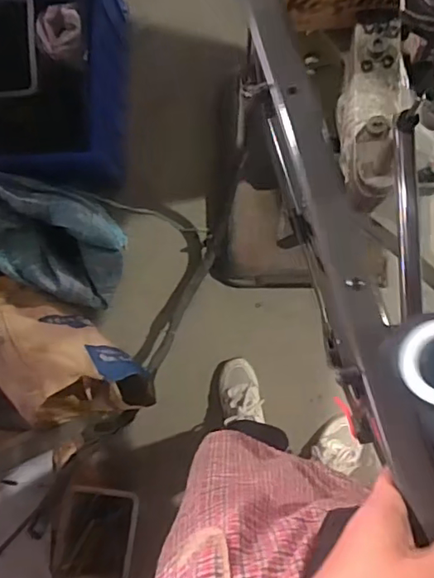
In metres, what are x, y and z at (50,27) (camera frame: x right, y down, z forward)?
(-0.369, -0.577, 1.228)

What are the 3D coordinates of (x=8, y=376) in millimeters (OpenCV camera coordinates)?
(-389, 164, 1031)

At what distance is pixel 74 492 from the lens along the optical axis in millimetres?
1297

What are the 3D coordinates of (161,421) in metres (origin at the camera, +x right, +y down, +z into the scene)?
(-0.136, 0.321, 1.340)

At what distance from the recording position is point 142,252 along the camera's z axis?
54.87 inches

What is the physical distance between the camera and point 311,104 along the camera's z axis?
1.275 feet

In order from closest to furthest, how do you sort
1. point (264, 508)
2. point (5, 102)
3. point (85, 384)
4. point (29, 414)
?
point (264, 508)
point (29, 414)
point (85, 384)
point (5, 102)

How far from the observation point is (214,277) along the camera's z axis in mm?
1342

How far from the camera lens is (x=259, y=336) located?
134.0 cm

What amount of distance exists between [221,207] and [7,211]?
478mm

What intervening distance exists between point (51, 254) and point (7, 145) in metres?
0.269

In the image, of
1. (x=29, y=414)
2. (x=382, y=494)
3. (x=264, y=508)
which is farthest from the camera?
(x=29, y=414)

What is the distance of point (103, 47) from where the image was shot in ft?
4.197

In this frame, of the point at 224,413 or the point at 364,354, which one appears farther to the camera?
the point at 224,413

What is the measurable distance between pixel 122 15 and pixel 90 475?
1.147 m

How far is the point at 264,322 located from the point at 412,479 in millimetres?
981

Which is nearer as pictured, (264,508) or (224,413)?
(264,508)

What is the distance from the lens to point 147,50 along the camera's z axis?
1379 millimetres

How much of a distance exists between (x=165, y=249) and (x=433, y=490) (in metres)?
1.090

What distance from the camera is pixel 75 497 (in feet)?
4.245

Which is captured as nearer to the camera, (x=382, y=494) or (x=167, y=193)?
(x=382, y=494)

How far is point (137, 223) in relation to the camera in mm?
1386

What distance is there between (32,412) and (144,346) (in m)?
0.396
